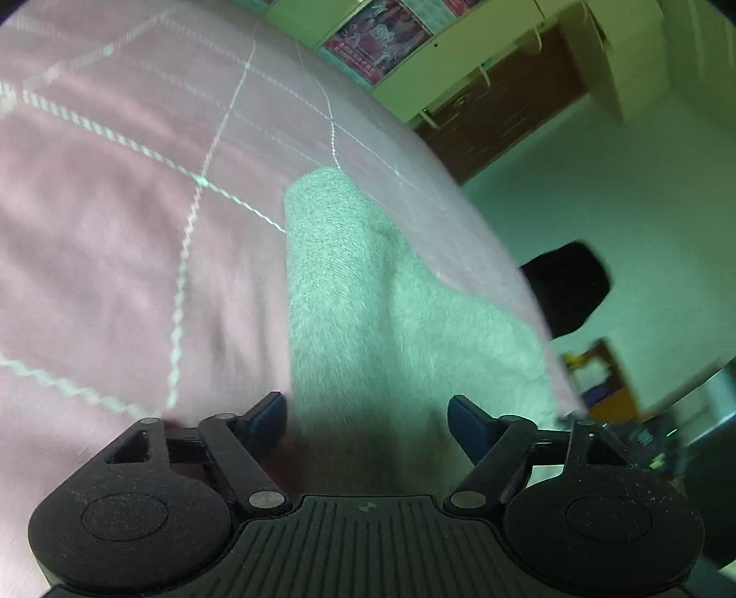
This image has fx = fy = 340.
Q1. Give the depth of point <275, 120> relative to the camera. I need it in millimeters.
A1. 305 mm

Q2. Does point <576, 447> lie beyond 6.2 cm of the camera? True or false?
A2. true

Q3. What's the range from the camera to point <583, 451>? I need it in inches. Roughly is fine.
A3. 3 in

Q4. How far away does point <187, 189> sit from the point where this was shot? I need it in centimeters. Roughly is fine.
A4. 16 cm

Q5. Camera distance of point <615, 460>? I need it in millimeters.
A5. 76 mm

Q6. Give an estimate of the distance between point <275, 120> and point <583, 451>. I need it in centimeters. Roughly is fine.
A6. 37 cm

